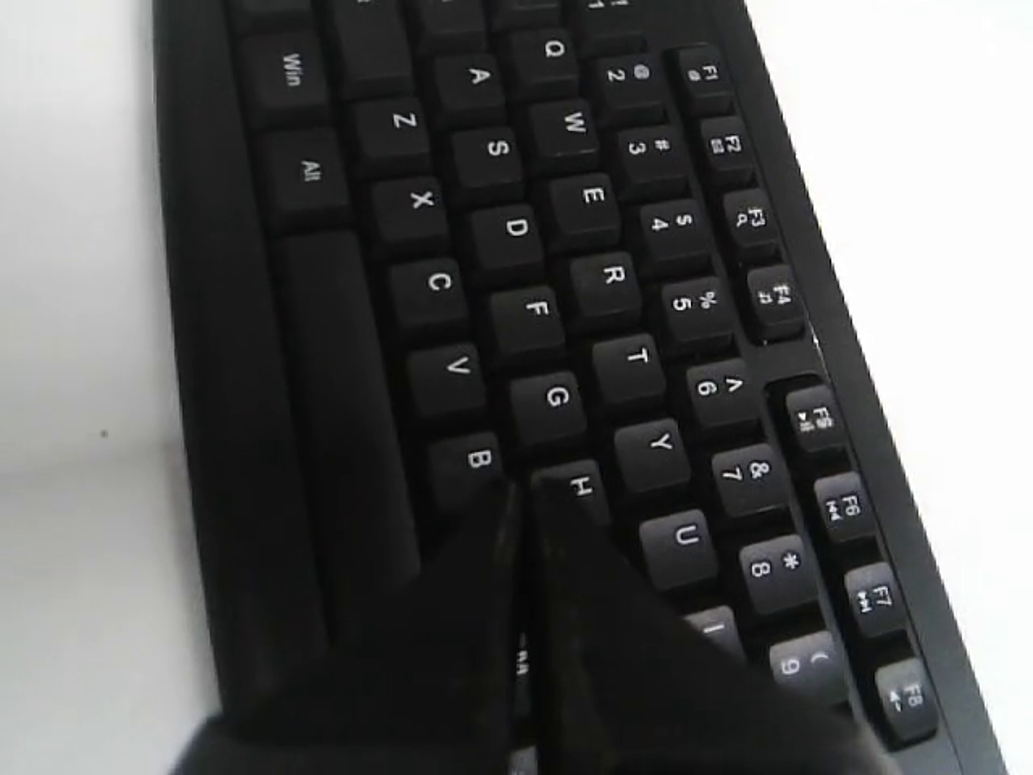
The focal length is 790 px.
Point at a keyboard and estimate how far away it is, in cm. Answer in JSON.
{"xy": [489, 241], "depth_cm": 16.9}
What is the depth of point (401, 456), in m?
0.156
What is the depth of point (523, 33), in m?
0.186
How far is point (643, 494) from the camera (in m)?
0.161
